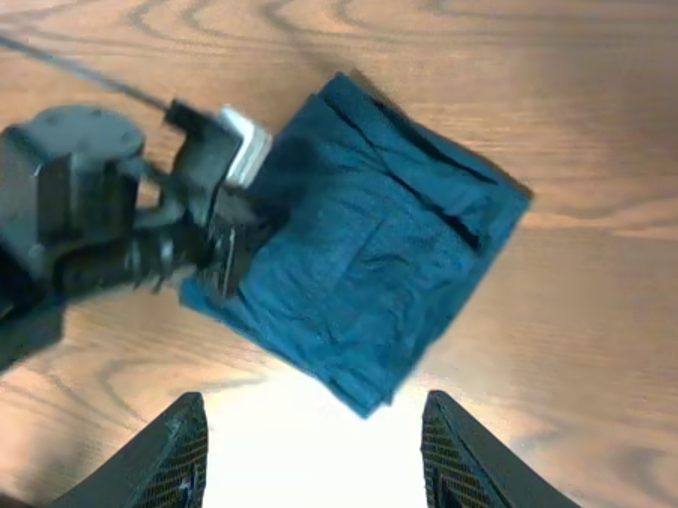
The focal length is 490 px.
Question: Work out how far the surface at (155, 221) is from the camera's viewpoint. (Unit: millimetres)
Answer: 320 millimeters from the camera.

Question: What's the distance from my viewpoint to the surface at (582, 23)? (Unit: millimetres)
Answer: 499 millimeters, roughly.

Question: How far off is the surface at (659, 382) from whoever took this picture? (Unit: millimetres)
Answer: 429 millimeters.

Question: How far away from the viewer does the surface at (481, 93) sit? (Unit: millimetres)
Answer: It's roughly 511 millimeters from the lens.

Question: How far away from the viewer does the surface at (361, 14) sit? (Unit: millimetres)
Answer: About 560 millimeters from the camera.

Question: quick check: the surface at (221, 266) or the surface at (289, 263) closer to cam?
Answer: The surface at (221, 266), it seems.

